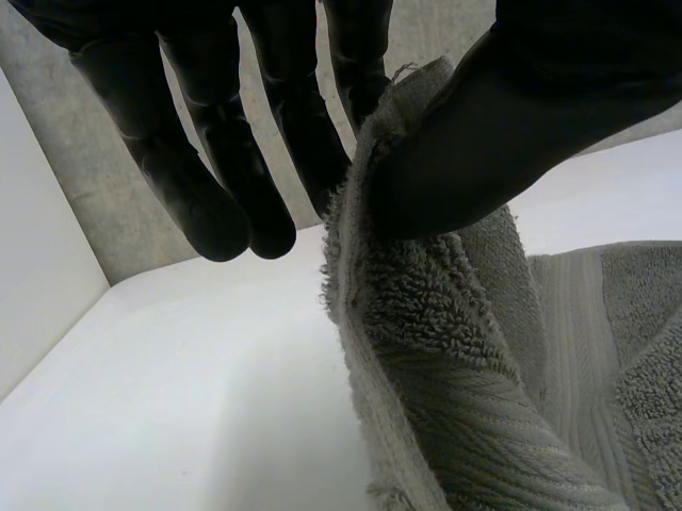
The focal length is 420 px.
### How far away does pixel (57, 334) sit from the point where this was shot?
19.5 in

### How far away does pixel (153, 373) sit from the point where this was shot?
14.0 in

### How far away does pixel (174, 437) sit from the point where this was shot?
10.8 in

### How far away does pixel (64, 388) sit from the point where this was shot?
14.8 in

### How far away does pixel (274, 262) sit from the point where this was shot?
21.4 in

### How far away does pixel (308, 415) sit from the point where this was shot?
10.3 in

